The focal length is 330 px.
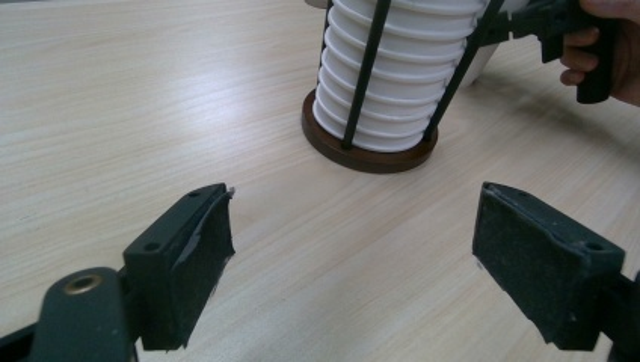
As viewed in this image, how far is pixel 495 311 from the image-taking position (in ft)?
0.559

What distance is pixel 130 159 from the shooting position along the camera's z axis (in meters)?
0.208

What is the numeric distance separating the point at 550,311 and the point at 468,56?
165 millimetres

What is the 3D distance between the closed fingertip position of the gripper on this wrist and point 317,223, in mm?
82

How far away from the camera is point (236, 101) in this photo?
26.6 centimetres

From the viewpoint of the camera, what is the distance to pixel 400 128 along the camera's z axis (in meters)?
0.215

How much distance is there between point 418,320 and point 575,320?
0.104 m

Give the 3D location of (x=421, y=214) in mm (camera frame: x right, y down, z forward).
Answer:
(65, 21, 209)

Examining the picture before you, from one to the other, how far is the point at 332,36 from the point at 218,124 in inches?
4.13

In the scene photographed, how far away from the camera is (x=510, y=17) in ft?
0.847

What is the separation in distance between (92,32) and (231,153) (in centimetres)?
22.0

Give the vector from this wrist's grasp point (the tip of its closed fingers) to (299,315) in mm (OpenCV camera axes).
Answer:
(-19, 57, 42)

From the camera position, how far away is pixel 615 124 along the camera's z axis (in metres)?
0.328

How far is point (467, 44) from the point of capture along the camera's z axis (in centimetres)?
19.0

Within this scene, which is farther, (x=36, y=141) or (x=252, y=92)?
(x=252, y=92)

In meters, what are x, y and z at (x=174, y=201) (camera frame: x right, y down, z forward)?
(-0.085, 0.012, 0.191)

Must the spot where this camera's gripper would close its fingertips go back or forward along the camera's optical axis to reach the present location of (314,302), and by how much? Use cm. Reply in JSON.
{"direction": "forward", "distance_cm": 4.8}

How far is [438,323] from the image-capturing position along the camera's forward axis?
162 mm

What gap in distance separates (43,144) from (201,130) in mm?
96

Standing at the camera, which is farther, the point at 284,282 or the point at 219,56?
the point at 219,56

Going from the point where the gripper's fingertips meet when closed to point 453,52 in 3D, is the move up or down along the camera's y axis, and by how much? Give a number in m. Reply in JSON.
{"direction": "up", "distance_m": 0.081}

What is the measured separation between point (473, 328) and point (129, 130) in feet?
0.801

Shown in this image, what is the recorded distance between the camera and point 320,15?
1.371ft

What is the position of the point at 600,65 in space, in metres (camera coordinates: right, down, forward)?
(0.232, -0.096, 0.270)

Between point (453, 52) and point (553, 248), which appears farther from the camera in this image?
point (453, 52)

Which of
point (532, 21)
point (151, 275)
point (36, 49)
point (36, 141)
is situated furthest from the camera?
point (36, 49)

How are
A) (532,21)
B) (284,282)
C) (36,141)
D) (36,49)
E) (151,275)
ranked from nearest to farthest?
(151,275) → (284,282) → (36,141) → (532,21) → (36,49)
